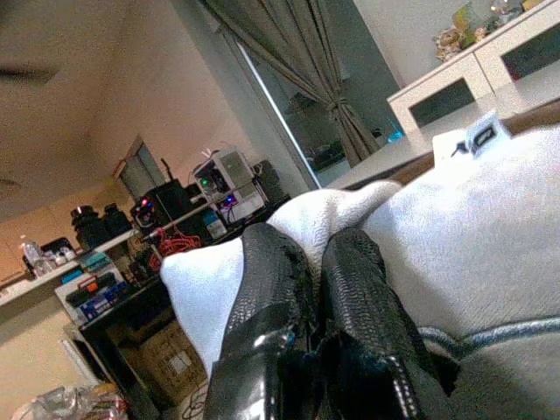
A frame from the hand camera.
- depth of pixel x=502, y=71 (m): 1.103
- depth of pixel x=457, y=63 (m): 1.173
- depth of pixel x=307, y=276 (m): 0.075
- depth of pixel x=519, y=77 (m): 1.085
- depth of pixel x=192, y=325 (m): 0.118
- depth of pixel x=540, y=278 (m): 0.077
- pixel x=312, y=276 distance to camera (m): 0.082
